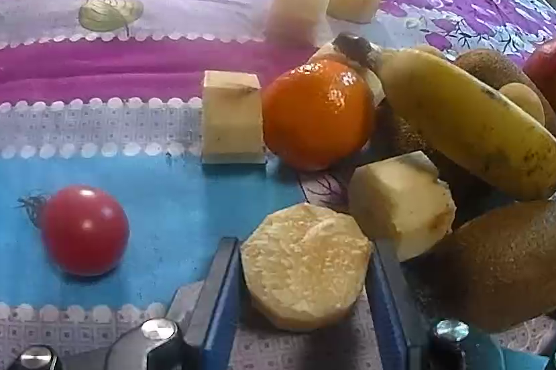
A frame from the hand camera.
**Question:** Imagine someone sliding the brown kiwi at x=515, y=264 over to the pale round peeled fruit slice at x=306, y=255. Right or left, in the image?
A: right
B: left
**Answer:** B: left

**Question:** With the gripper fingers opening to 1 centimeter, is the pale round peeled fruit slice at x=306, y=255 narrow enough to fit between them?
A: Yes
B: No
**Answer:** B: No

